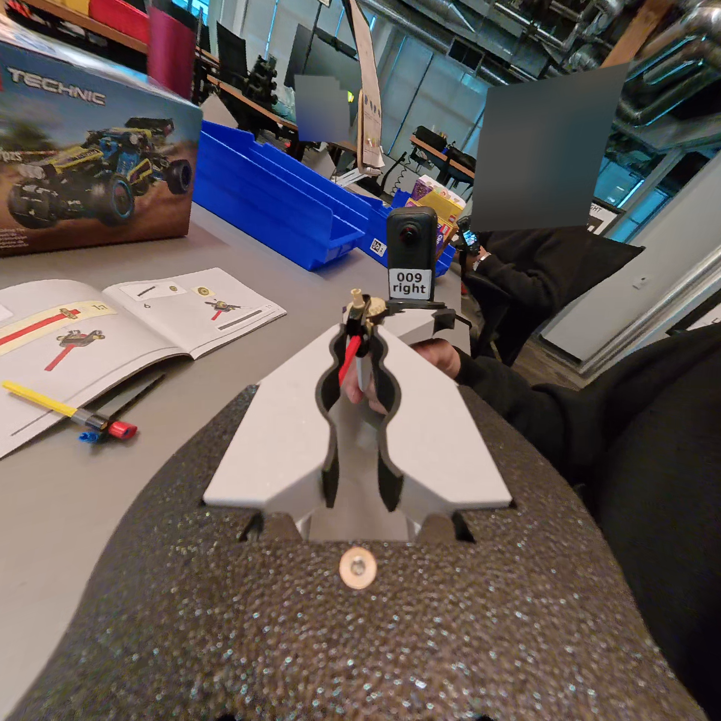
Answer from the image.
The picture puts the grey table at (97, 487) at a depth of 0.16 m.
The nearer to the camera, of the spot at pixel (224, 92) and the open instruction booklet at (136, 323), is the open instruction booklet at (136, 323).
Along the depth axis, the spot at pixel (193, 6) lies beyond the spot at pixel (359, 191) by 3.47 m.
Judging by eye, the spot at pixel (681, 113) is 3.38 m from the camera.
